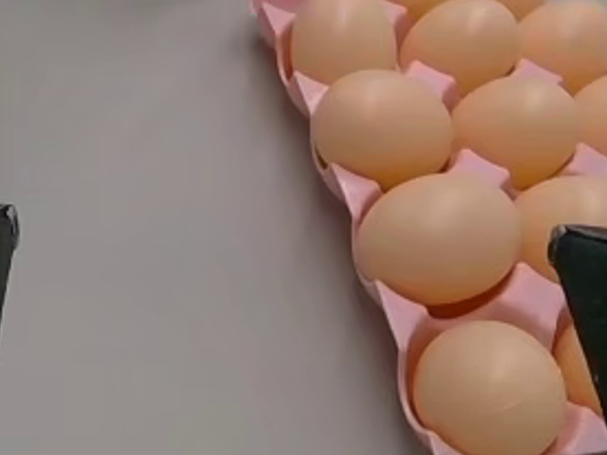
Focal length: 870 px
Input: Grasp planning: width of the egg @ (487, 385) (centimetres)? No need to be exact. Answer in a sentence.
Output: Side to side, the width of the egg @ (487, 385) is about 4cm.
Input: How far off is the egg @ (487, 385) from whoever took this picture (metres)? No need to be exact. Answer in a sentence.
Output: Seen from the camera, the egg @ (487, 385) lies at a depth of 0.23m.
